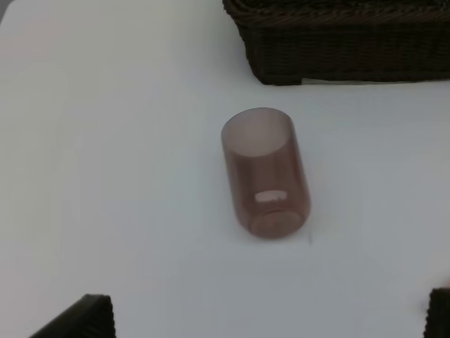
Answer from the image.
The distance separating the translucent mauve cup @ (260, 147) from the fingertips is 29.4cm.
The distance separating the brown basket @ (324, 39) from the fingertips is 40.6cm.
